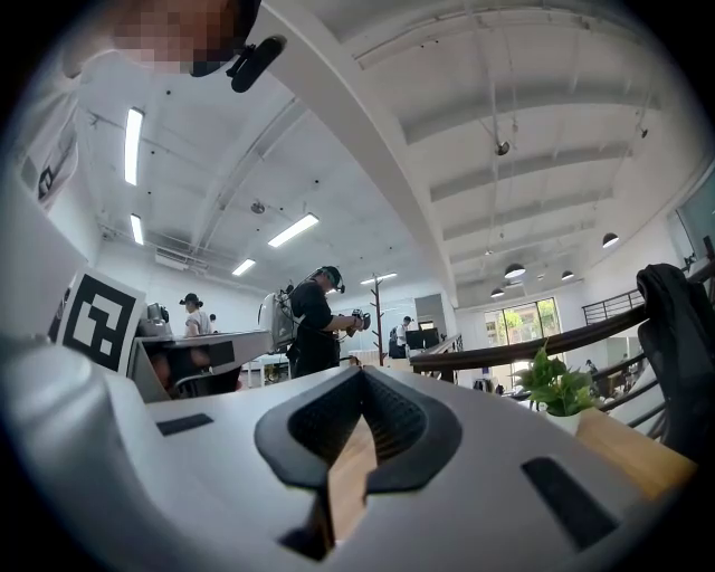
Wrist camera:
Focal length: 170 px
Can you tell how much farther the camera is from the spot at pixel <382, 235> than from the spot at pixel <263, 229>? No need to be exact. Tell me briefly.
Just about 2 feet.
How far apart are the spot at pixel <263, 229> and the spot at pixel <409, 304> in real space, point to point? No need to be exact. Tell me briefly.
~16 feet
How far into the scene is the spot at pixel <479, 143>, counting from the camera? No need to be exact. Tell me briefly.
Approximately 6 feet.
